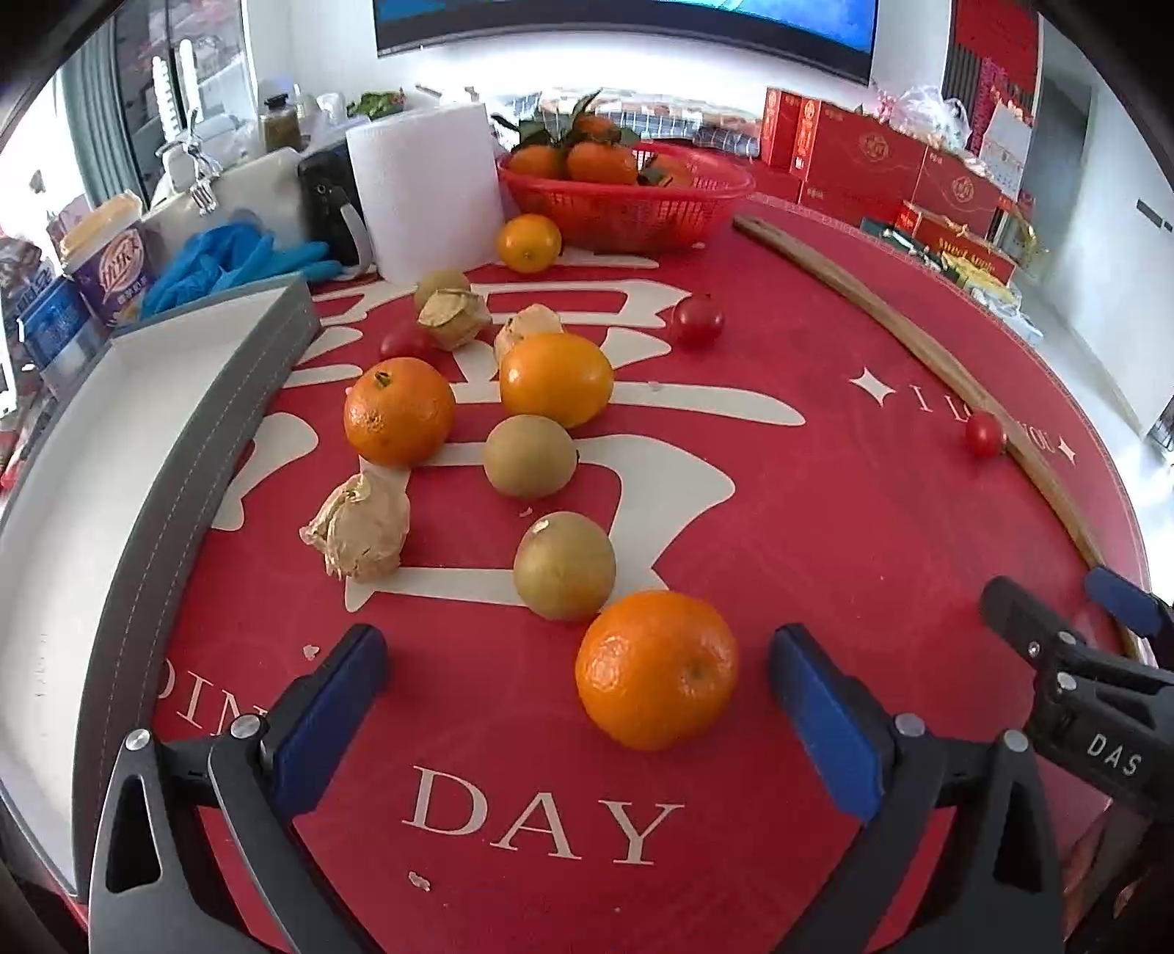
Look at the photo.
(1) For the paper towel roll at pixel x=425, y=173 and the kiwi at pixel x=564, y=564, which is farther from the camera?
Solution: the paper towel roll
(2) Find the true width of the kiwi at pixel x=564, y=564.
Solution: 25 millimeters
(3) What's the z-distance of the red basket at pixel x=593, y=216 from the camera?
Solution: 207 millimeters
